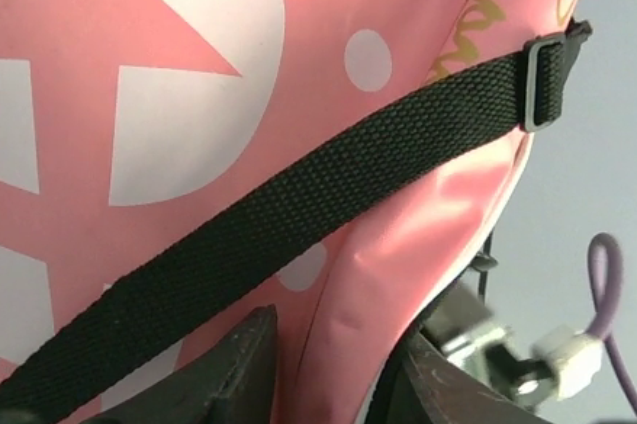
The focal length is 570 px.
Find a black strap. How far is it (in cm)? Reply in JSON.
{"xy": [475, 105], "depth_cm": 12.4}
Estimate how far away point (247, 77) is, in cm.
17.2
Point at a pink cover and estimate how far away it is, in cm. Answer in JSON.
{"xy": [97, 64], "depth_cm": 16.8}
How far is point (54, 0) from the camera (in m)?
0.165
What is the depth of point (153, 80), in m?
0.171
